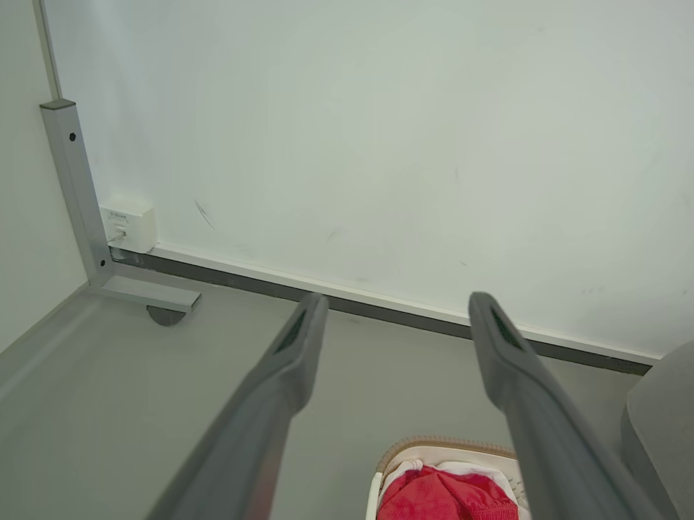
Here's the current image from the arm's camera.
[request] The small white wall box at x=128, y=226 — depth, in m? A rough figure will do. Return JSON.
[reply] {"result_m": 0.76}
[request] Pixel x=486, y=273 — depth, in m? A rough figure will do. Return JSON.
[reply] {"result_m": 0.73}
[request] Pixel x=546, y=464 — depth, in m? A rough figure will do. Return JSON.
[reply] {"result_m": 0.06}
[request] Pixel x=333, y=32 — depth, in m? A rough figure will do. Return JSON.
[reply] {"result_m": 0.56}
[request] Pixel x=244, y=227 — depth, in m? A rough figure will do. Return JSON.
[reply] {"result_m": 0.77}
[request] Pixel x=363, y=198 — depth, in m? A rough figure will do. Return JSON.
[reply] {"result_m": 0.69}
